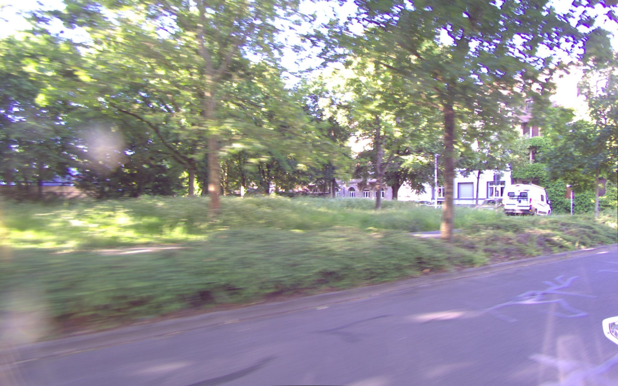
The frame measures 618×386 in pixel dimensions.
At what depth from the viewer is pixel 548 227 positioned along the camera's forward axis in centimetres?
1059

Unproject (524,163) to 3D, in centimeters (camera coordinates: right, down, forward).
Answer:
(2446, -355, 3632)

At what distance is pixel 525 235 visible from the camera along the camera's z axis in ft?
30.7

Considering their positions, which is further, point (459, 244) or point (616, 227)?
point (616, 227)

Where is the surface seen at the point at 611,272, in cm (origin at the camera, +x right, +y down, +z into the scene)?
(639, 159, 675)

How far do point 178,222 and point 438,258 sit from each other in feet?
27.1

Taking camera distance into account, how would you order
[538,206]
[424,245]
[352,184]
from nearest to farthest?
1. [424,245]
2. [538,206]
3. [352,184]

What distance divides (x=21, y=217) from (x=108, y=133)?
11575 millimetres

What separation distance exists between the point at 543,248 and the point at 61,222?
45.3 ft

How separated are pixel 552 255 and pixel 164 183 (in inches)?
897

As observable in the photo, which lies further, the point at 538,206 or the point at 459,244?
the point at 538,206

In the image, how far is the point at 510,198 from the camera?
2478 cm

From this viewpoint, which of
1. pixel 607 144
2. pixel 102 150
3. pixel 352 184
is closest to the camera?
pixel 607 144

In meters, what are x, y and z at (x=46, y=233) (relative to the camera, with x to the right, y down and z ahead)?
(-6.76, 0.94, 8.09)

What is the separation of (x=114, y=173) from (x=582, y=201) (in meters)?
43.6

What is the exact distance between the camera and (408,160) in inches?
1039

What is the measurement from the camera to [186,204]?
11418 millimetres

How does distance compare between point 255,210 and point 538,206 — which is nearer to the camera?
point 255,210

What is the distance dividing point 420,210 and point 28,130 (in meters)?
23.2

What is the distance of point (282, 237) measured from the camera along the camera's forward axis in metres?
6.02

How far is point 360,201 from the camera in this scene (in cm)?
2102

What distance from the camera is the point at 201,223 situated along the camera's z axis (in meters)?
11.2

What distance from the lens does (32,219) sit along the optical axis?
31.3 ft
